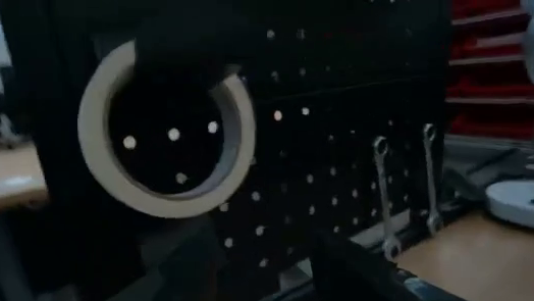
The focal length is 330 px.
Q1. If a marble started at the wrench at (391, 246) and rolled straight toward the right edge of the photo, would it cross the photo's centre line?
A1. no

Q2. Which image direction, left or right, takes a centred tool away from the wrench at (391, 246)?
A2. left

